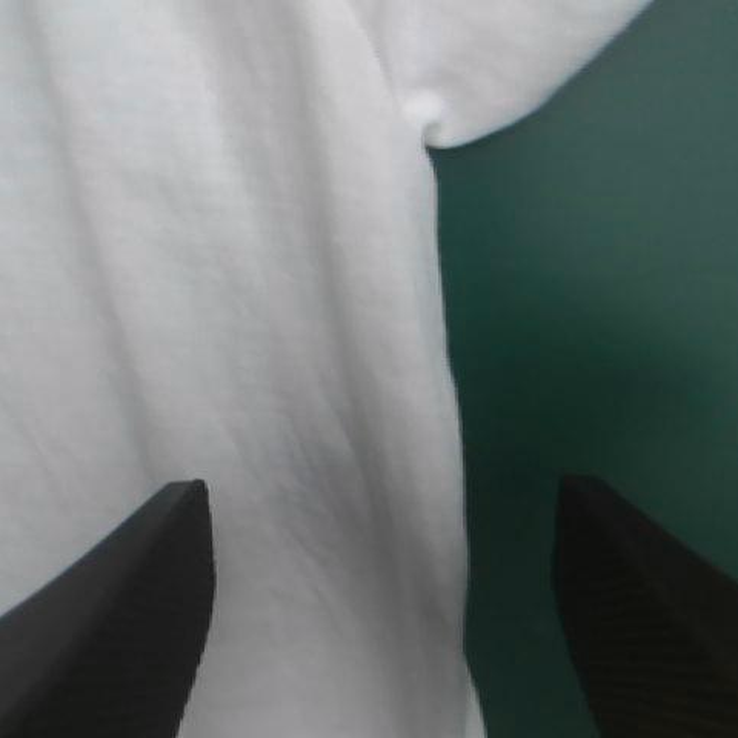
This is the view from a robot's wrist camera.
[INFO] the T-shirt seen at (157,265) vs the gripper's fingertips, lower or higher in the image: higher
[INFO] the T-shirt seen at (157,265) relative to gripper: left by 3.8 cm, up by 3.8 cm and forward by 2.5 cm
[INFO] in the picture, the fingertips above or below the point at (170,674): above
